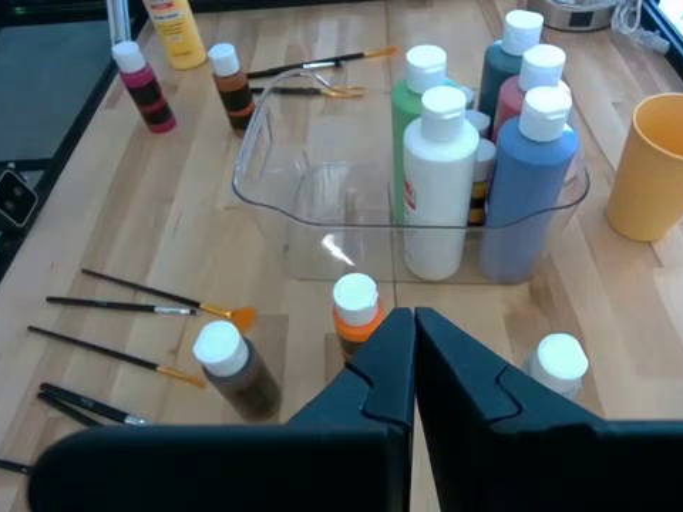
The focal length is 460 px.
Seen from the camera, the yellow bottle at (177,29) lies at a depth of 60 centimetres.
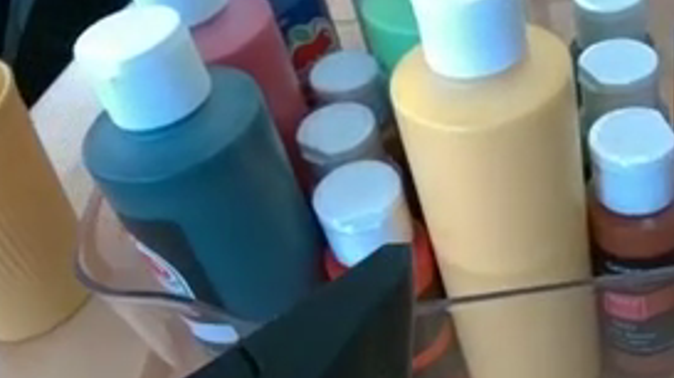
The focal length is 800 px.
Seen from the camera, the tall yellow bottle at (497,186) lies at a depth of 21 centimetres.
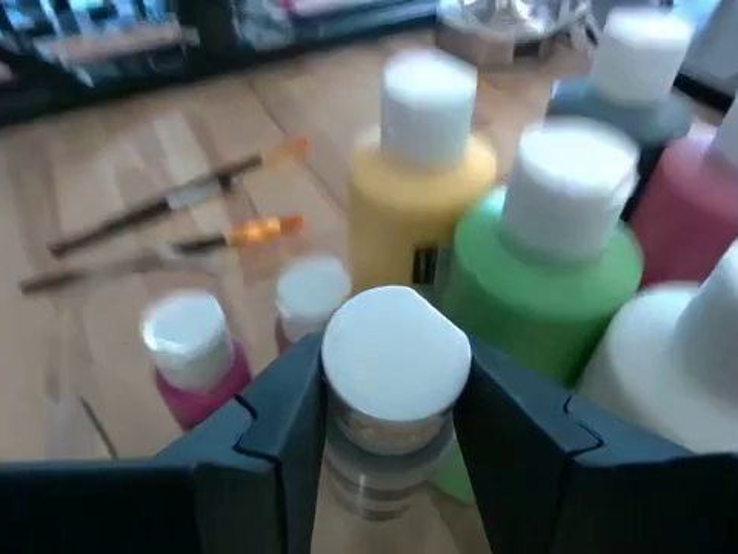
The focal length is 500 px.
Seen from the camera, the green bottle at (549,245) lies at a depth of 12 centimetres.
